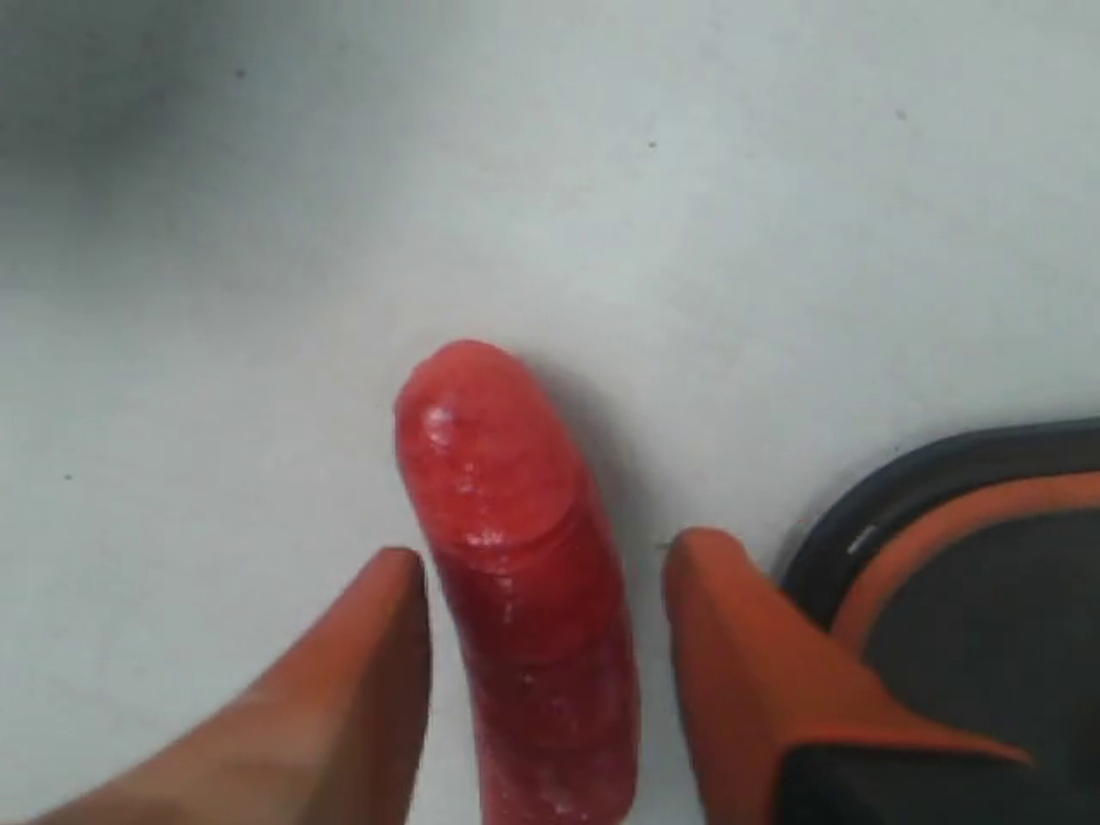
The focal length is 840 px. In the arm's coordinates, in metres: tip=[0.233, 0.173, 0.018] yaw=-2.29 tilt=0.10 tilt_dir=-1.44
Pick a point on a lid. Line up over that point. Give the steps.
Lid: at (980, 635)
Spot straight below the gripper: (558, 610)
Offset right in the image ≈ 0.086 m
Offset up in the image ≈ -0.027 m
Image right, in the arm's axes = (cos(yaw), sin(yaw)) = (cos(-2.29), sin(-2.29)) = (-0.659, -0.752)
Image up, in the arm's axes = (-sin(yaw), cos(yaw)) = (0.752, -0.659)
Move = offset right × image right + offset up × image up = 0.086 × (-0.659, -0.752) + (-0.027) × (0.752, -0.659) = (-0.077, -0.047) m
Target = tip + move = (0.233, 0.173) + (-0.077, -0.047) = (0.156, 0.126) m
Length of the move = √((-0.077)² + (-0.047)²) = 0.090 m
Lined up before the move (within 0.02 m)? 0.090 ≥ 0.02, so no
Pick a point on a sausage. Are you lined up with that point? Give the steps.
Sausage: at (490, 466)
Spot straight below the gripper: (558, 610)
Offset right in the image ≈ -0.009 m
Offset up in the image ≈ 0.020 m
Image right, in the arm's axes = (cos(yaw), sin(yaw)) = (cos(-2.29), sin(-2.29)) = (-0.659, -0.752)
Image up, in the arm's axes = (-sin(yaw), cos(yaw)) = (0.752, -0.659)
Move = offset right × image right + offset up × image up = -0.009 × (-0.659, -0.752) + 0.020 × (0.752, -0.659) = (0.021, -0.006) m
Target = tip + move = (0.233, 0.173) + (0.021, -0.006) = (0.254, 0.167) m
Length of the move = √(0.021² + (-0.006)²) = 0.022 m
Lined up (within 0.02 m)? 0.022 ≥ 0.02, so no
